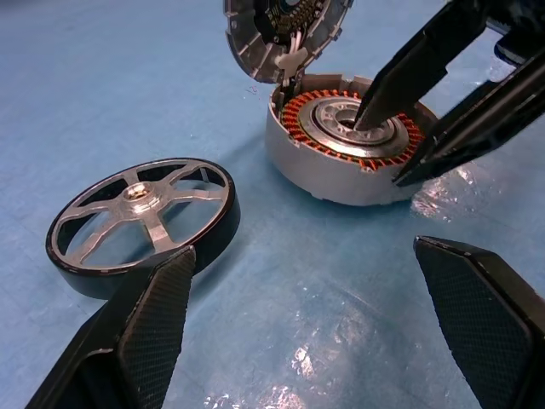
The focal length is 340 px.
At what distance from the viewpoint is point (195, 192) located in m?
0.143

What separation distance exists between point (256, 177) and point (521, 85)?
0.417ft

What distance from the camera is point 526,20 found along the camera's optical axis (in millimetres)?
126

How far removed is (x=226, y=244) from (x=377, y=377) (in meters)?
0.077

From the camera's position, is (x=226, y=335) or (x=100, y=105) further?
(x=100, y=105)

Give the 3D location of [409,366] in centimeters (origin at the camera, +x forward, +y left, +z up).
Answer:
(12.8, -5.3, -6.2)

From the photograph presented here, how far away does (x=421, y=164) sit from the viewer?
13.5 centimetres

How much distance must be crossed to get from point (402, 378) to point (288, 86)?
148 millimetres

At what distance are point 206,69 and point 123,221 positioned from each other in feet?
0.660

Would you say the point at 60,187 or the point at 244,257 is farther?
the point at 60,187

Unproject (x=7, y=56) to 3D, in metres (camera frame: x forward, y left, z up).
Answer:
(0.299, 0.239, 0.136)

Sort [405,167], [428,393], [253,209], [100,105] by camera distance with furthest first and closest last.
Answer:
[100,105]
[253,209]
[405,167]
[428,393]

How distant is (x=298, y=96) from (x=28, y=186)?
16.7cm

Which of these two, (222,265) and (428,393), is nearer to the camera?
(428,393)

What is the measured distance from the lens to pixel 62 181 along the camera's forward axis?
7.85 inches

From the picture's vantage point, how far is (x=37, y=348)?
13.2 centimetres

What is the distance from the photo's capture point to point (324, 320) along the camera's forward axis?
13.9 centimetres

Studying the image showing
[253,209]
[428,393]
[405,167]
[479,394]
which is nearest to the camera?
[479,394]

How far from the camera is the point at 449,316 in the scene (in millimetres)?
85

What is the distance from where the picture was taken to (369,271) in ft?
0.509

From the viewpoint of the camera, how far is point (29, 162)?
8.32 inches

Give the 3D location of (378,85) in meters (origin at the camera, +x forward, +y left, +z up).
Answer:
(0.161, -0.051, 0.058)
